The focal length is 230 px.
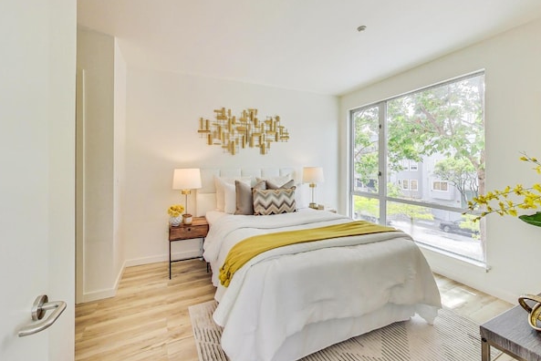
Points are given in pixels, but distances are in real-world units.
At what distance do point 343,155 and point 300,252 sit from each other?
3.23 metres

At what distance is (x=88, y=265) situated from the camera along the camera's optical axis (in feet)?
7.42

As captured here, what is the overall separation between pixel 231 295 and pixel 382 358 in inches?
45.4

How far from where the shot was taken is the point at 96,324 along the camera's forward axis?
192cm

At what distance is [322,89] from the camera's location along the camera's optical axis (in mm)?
4178

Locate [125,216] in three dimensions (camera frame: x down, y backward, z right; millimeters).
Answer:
(472, -3002, -1900)

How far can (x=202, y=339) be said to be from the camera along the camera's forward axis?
70.0 inches

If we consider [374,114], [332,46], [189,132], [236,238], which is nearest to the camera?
[236,238]

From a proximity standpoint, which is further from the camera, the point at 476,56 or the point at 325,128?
the point at 325,128

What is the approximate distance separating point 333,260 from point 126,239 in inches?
107

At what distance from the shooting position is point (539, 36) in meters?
2.22

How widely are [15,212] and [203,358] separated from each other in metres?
1.61

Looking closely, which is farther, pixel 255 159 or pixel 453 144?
pixel 255 159

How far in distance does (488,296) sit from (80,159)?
4324 mm

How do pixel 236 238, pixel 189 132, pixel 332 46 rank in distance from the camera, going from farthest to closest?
pixel 189 132 > pixel 332 46 > pixel 236 238

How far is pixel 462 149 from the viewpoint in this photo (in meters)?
2.87

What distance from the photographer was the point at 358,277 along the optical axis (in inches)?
67.4

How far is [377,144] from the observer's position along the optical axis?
3964 mm

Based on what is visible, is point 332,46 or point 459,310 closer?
point 459,310

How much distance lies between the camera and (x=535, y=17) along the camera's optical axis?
2.21m

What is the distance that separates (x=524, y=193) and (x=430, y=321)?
1552 mm

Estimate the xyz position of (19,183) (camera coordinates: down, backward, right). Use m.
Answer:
(0.01, -0.52, -0.57)

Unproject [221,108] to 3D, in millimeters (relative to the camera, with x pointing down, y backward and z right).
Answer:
(-1083, -3540, -751)
